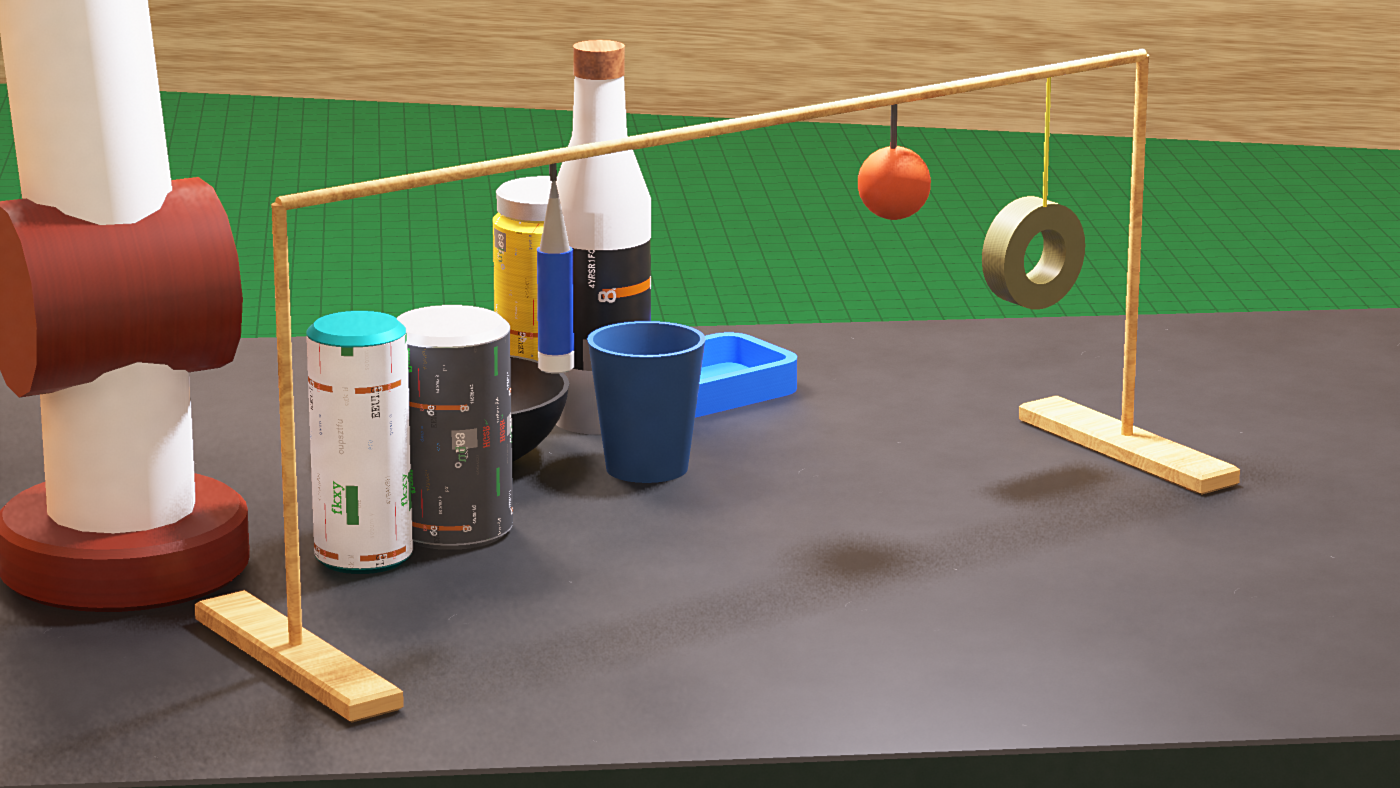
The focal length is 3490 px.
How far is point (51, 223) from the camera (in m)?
1.781
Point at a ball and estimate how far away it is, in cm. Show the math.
Position in the image: (894, 183)
Edges: (858, 183), (930, 183)
Apparent size = 930 - 858 = 72 px
Real size ≈ 3.9 cm
Depth = focal length · real size / apparent size = 3490 · 3.9 / 72 = 189.0 cm
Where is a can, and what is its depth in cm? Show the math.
Position in the image: (359, 441)
Edges: (355, 311), (364, 573)
Apparent size = √((364 - 355)² + (573 - 311)²) = 262 px
Real size ≈ 14.0 cm
Depth = focal length · real size / apparent size = 3490 · 14.0 / 262 = 186.5 cm
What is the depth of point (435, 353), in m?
1.868
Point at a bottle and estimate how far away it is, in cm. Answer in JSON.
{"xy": [602, 223], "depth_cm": 204.8}
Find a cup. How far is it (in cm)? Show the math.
Position in the image: (646, 397)
Edges: (647, 321), (647, 482)
Apparent size = 482 - 321 = 161 px
Real size ≈ 9.8 cm
Depth = focal length · real size / apparent size = 3490 · 9.8 / 161 = 212.4 cm
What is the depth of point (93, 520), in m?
1.832
